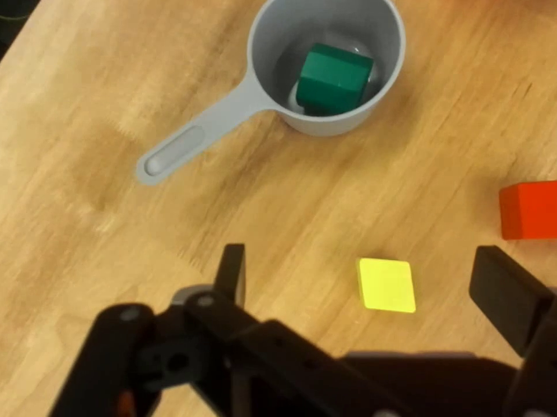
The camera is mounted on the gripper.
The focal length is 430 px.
<question>How wide is the yellow block seen at (386, 284), for grasping purposes?
[A] 0.05 m
[B] 0.10 m
[C] 0.03 m</question>
<answer>C</answer>
<question>Can you estimate how far the green block seen at (335, 76) is from the yellow block seen at (386, 284)?
[A] 0.08 m
[B] 0.12 m</question>
<answer>B</answer>
<question>depth from camera for the yellow block seen at (386, 284)
[A] 0.24 m
[B] 0.48 m</question>
<answer>A</answer>
<question>What's the camera's distance to the green block seen at (335, 76)?
[A] 0.25 m
[B] 0.44 m</question>
<answer>A</answer>
